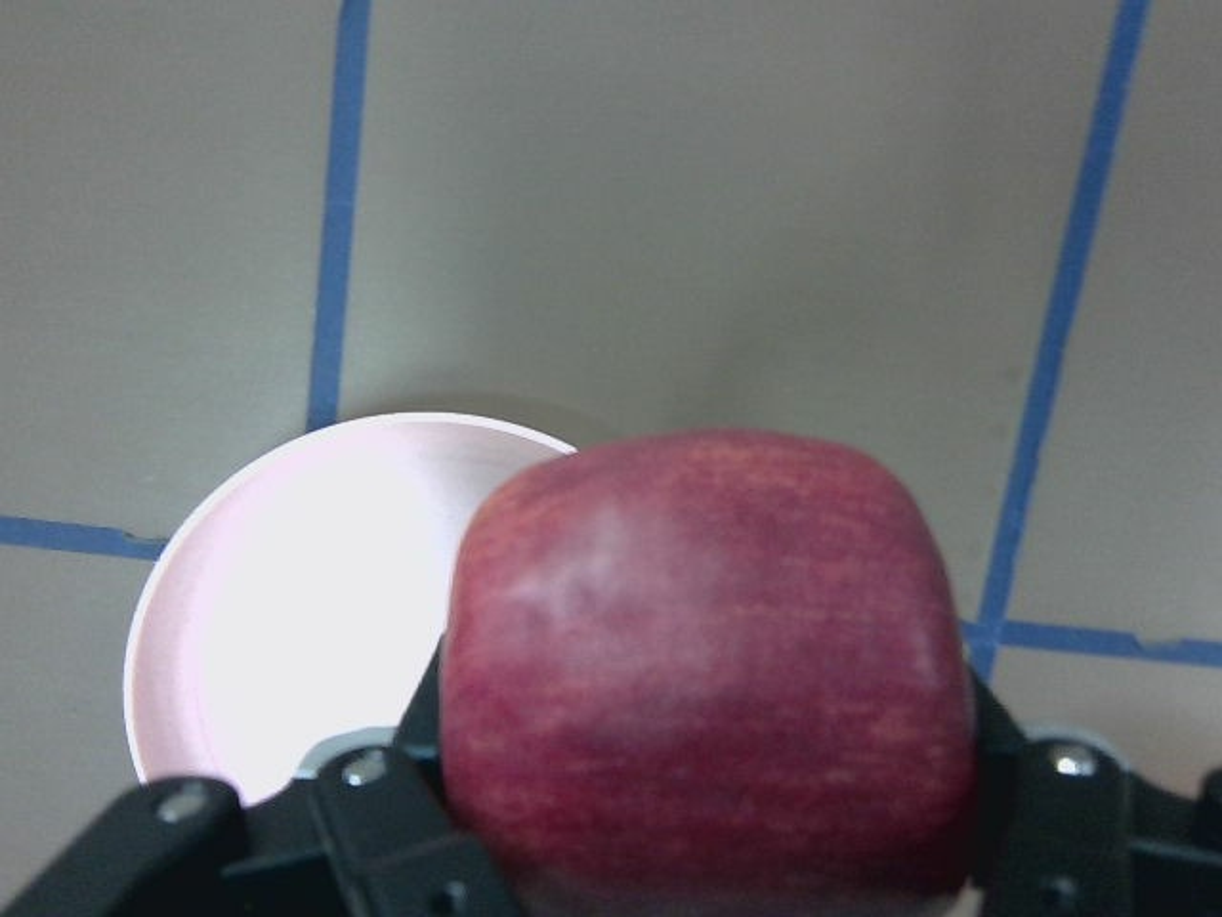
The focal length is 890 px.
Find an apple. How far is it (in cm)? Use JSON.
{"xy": [707, 686], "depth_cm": 10.6}
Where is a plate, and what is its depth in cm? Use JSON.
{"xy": [291, 619], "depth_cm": 29.9}
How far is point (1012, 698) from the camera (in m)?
0.324
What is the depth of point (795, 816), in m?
0.105
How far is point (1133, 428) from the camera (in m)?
0.308
